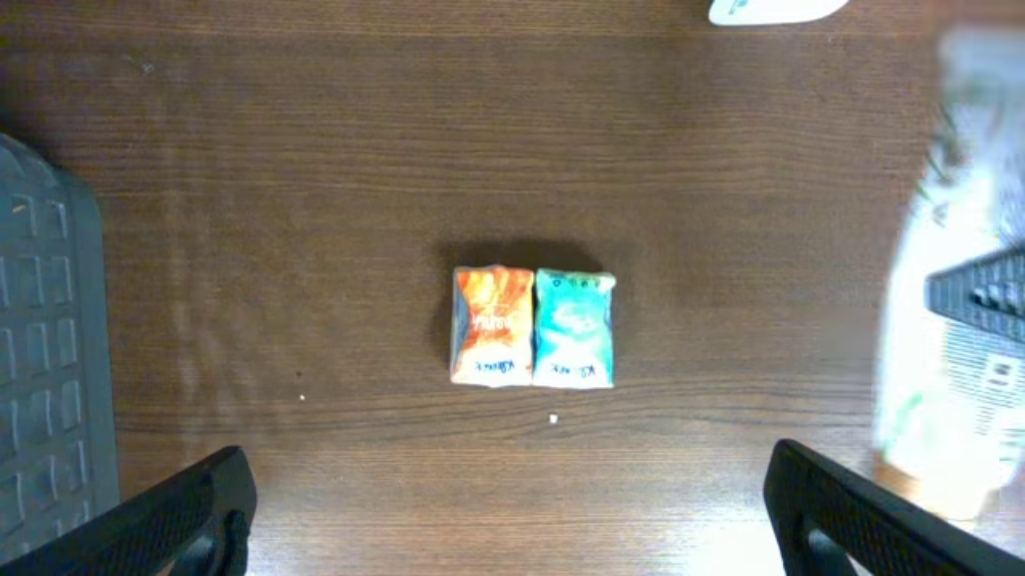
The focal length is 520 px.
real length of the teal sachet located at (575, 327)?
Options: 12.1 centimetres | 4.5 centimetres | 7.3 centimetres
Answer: 7.3 centimetres
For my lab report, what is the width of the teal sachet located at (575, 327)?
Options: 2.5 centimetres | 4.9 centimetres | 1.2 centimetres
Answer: 4.9 centimetres
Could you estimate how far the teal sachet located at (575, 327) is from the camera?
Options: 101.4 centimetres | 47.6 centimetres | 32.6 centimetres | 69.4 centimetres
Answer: 32.6 centimetres
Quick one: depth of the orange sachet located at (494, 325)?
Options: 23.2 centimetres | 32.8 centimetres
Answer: 32.8 centimetres
